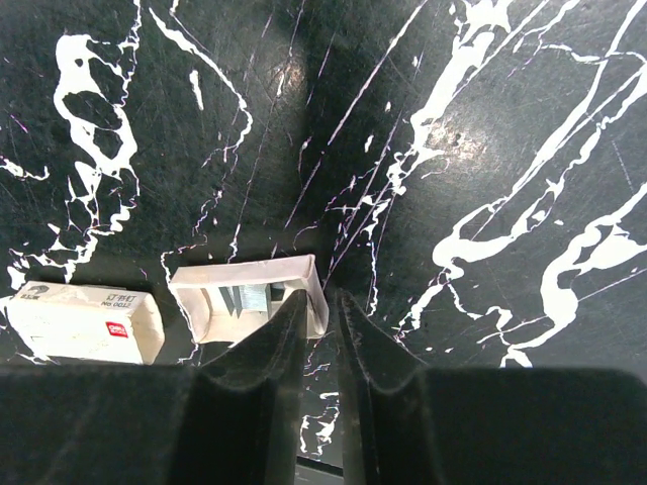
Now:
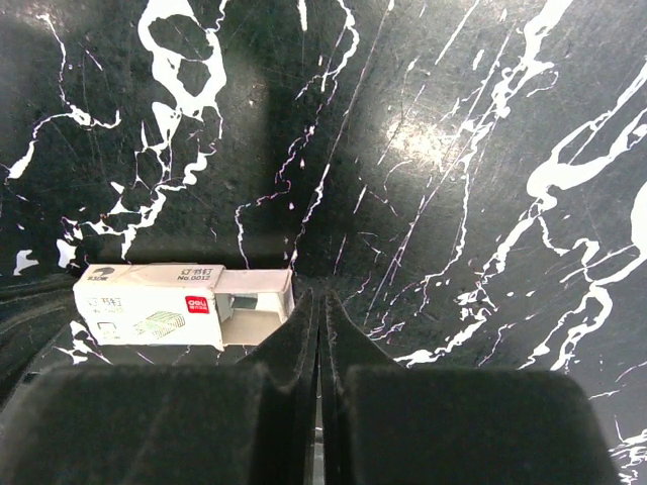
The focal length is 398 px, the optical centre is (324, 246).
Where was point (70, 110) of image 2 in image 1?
[4, 163]
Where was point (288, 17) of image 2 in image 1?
[185, 98]
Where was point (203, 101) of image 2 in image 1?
[119, 163]
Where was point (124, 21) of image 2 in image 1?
[41, 94]
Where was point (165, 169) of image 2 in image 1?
[93, 217]
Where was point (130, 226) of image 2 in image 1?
[70, 261]
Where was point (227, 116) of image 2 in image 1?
[142, 177]
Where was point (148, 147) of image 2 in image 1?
[76, 197]
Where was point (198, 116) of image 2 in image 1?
[116, 176]
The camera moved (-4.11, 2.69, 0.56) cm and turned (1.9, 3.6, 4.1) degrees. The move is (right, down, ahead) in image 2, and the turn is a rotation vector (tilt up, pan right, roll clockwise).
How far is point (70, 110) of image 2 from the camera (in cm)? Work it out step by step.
Same point in image 1: (4, 163)
Lens distortion: small
Without the rotation = (4, 163) rotated by (-1.9, -3.6, -4.1) degrees = (-42, 198)
Disparity in x = -42 - 70 = -112 px
Pixels from centre = -42 - 324 = -366 px
Depth = (focal length * move right - pixels from centre * move ahead) / disparity = (398 * (-4.11) - (-366) * 0.56) / (-112) = (-1635.78 - (-204.96)) / (-112) = -1430.82 / (-112) = 12.8 cm
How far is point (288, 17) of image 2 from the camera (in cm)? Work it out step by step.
Same point in image 1: (185, 98)
Lens distortion: small
Without the rotation = (185, 98) rotated by (-1.9, -3.6, -4.1) degrees = (148, 121)
Disparity in x = 148 - 288 = -140 px
Pixels from centre = 148 - 324 = -176 px
Depth = (focal length * move right - pixels from centre * move ahead) / disparity = (398 * (-4.11) - (-176) * 0.56) / (-140) = (-1635.78 - (-98.56)) / (-140) = -1537.22 / (-140) = 11.0 cm
